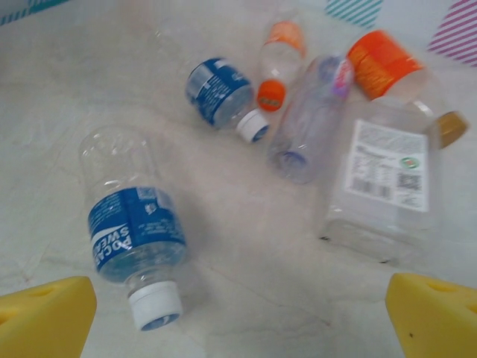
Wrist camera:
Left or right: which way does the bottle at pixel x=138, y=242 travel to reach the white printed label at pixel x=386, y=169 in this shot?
Right.
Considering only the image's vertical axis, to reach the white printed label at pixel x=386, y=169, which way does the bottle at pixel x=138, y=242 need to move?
Up.
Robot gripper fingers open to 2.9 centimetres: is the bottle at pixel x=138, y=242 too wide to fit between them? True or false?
True.
